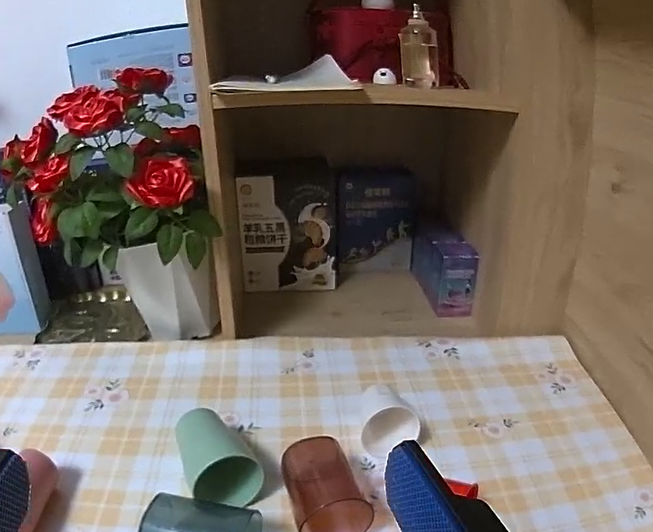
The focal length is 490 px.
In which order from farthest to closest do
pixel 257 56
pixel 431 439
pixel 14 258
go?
pixel 257 56 > pixel 14 258 > pixel 431 439

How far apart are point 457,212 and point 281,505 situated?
629 millimetres

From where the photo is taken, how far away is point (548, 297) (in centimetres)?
73.1

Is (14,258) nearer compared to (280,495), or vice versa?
(280,495)

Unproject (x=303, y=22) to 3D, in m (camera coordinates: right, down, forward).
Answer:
(-0.020, -0.444, 0.829)

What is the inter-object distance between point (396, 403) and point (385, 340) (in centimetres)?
23.3

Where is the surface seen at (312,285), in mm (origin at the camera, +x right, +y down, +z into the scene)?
(-26, 37, 919)

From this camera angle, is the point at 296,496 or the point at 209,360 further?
the point at 209,360

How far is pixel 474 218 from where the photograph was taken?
2.679 ft

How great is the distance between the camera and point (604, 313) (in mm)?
630

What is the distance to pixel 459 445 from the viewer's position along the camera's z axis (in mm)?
527

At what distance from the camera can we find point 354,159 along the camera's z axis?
96.9 cm

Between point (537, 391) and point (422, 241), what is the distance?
37.7cm

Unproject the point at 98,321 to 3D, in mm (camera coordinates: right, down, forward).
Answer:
(-403, 94, 806)

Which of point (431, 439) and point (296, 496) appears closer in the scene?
point (296, 496)

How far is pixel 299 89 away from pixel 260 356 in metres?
0.363

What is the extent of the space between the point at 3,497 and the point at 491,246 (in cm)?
76.0

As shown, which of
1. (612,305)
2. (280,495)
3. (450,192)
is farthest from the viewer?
(450,192)

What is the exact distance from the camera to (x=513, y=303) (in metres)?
0.729

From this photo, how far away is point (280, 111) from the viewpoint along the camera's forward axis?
0.928 metres

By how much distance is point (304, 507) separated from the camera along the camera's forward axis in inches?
14.86

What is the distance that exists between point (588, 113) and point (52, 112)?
0.739 meters

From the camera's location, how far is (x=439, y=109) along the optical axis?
93.1cm
